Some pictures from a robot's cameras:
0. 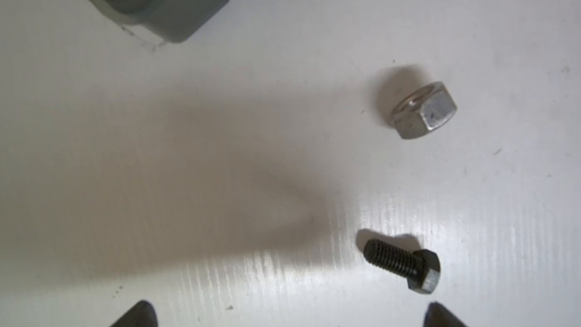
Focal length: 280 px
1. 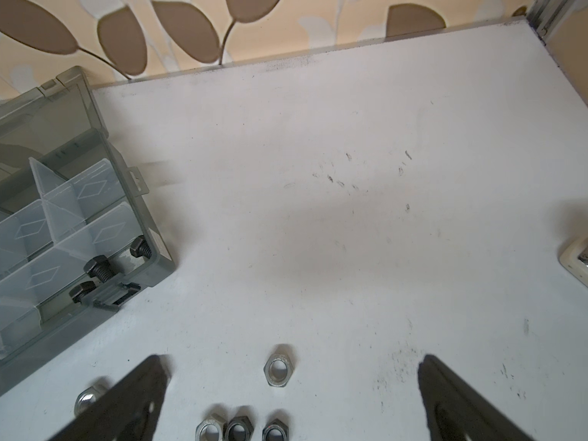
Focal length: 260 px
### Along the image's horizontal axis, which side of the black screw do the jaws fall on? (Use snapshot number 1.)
right

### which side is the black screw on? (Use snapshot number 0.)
right

